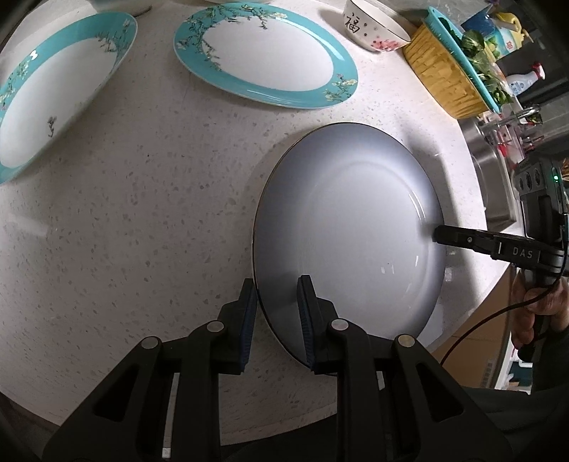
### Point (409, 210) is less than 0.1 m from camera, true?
no

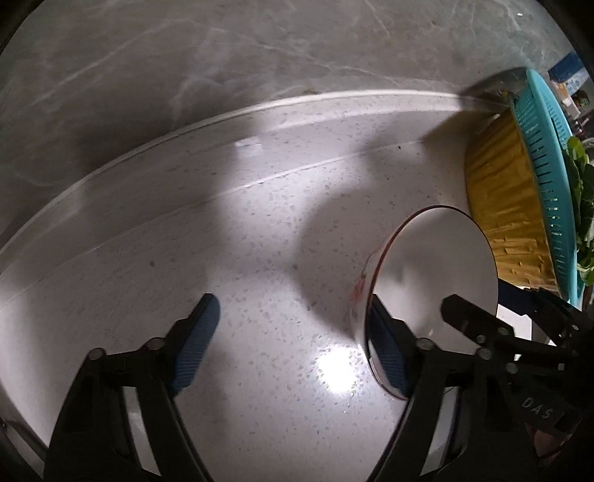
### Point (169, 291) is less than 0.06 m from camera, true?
no

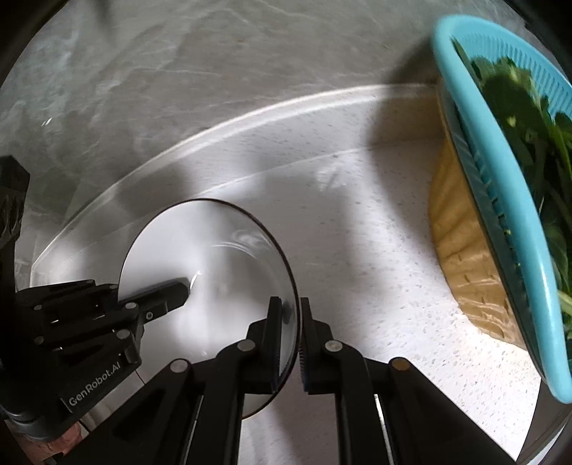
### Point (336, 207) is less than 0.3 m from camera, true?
yes

